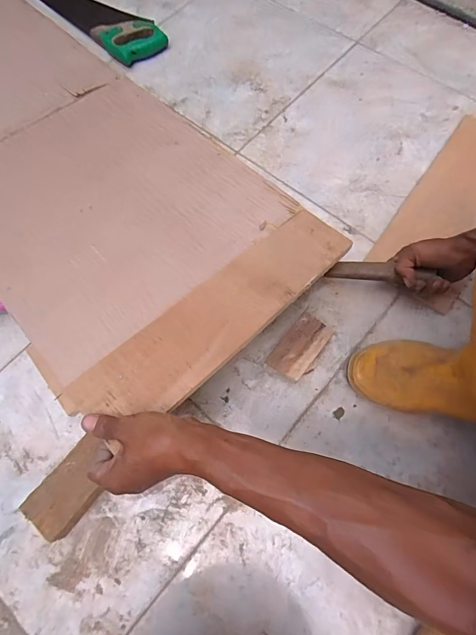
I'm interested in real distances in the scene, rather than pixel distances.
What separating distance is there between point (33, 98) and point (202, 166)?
1.245 feet

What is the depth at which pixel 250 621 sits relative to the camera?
0.476 meters

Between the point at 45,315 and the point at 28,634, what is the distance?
0.404 m

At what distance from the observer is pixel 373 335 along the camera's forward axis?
0.584 meters

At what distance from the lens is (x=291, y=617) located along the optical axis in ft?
1.570

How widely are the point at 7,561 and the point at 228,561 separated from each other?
29.8cm

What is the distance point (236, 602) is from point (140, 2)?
4.127 ft

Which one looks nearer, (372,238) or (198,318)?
(198,318)

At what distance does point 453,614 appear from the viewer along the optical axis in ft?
0.775

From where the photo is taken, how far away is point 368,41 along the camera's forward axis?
0.789 m

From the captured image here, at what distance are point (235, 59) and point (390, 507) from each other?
0.886m

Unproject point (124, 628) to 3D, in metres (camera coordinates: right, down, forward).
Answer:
(-0.143, 0.389, 0.479)

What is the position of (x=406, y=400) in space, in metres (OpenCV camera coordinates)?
(0.226, 0.110, 0.501)

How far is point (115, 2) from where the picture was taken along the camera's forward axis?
2.928 feet

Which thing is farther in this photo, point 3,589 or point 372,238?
point 372,238

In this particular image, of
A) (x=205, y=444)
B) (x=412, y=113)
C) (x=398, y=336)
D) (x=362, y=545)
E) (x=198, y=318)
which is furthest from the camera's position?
(x=412, y=113)

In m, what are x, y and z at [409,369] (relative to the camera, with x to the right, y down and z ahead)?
(0.236, 0.070, 0.513)

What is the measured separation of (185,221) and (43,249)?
205 millimetres

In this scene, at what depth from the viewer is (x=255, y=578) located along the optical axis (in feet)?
1.617

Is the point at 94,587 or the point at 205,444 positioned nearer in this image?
the point at 205,444

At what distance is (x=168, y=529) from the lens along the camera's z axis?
0.512m

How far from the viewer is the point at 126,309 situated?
0.484 metres

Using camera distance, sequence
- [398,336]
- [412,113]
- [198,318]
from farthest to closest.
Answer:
[412,113], [398,336], [198,318]
